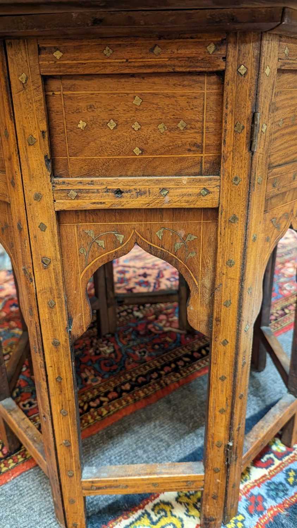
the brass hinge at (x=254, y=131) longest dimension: 50 mm
